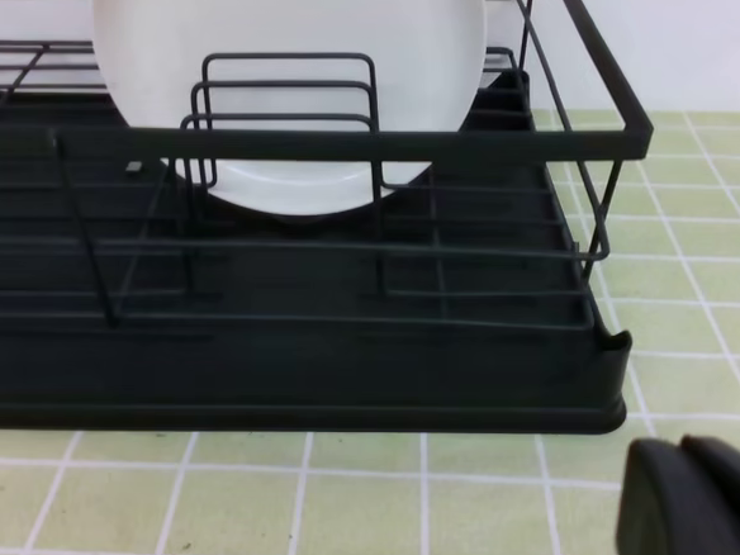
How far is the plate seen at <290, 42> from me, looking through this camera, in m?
0.43

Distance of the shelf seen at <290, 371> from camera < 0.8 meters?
yes

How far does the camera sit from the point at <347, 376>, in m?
0.34

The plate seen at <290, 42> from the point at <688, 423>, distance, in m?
0.28

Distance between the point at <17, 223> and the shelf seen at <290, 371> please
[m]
0.19

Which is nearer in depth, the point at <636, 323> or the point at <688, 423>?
point at <688, 423>

